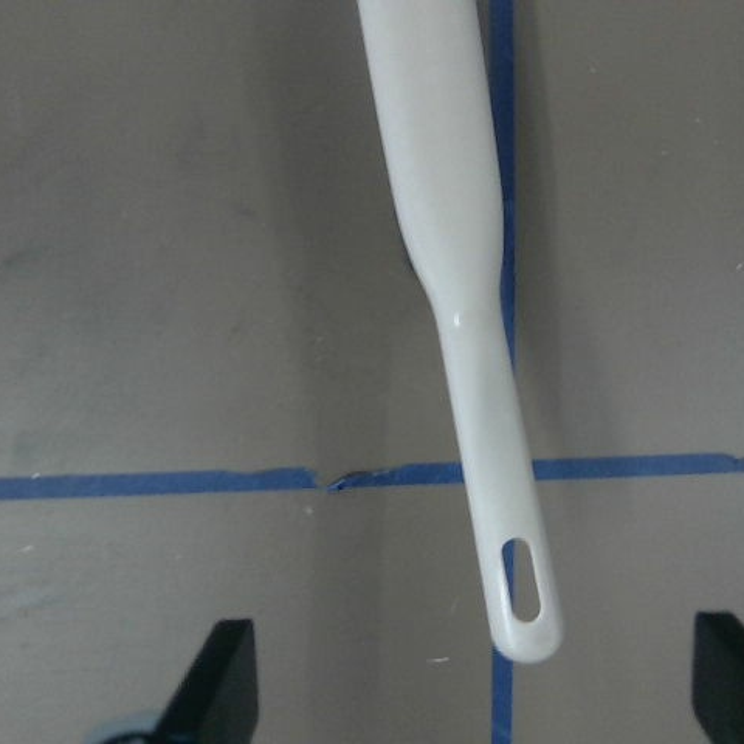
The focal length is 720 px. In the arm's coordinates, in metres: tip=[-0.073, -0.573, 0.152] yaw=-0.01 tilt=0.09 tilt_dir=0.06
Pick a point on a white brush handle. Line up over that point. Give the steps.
White brush handle: at (422, 42)
Where the gripper would land: (414, 473)
Gap right in the picture ~ -0.001 m
Gap up in the picture ~ 0.162 m
Picture right, in the arm's axes = (cos(yaw), sin(yaw)) = (cos(-0.01), sin(-0.01)) = (1.000, -0.010)
Picture up, in the arm's axes = (-sin(yaw), cos(yaw)) = (0.010, 1.000)
Move = gap right * picture right + gap up * picture up = -0.001 * (1.000, -0.010) + 0.162 * (0.010, 1.000) = (0.001, 0.162) m
New position = tip + move = (-0.073, -0.573) + (0.001, 0.162) = (-0.072, -0.411) m
Distance to move = sqrt(0.001**2 + 0.162**2) = 0.162 m
Already lined up (within 0.02 m)? 0.162 >= 0.02, so no
